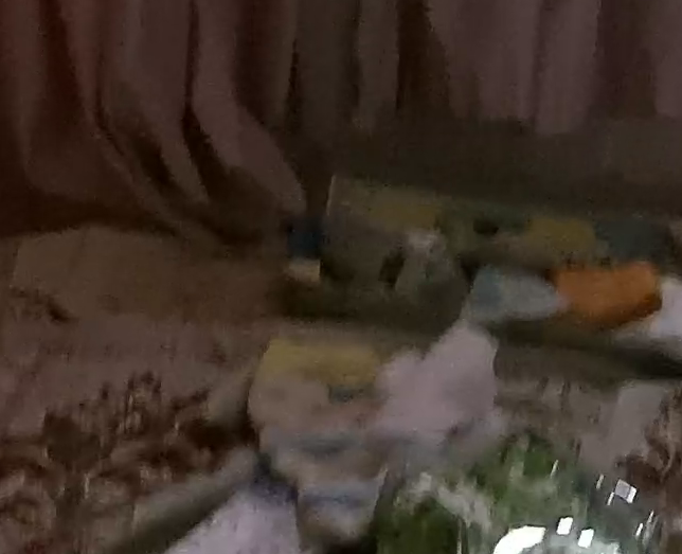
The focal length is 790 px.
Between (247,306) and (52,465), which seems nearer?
(52,465)

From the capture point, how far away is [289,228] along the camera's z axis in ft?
2.26

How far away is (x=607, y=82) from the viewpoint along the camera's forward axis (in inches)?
32.01

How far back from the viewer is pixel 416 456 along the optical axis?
36.5 centimetres

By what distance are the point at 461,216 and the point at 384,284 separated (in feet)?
0.78

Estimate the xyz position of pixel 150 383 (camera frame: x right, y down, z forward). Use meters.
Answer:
(-0.120, 0.066, 0.491)

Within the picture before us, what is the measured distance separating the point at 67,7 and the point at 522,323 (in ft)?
1.49

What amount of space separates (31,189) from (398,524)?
0.51 metres

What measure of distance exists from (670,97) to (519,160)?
0.18 meters

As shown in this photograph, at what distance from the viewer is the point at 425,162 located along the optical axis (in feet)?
2.73

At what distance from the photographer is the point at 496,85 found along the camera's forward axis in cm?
74.0

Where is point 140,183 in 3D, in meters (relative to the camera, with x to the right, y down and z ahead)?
(-0.166, -0.082, 0.650)

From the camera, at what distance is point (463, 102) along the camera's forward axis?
0.75m

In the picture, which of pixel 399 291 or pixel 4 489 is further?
pixel 399 291

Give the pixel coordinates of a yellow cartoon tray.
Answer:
(505, 253)

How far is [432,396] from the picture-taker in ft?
1.34

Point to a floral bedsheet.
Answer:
[90,454]

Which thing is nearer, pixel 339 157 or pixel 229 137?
pixel 229 137

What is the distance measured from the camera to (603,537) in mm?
327
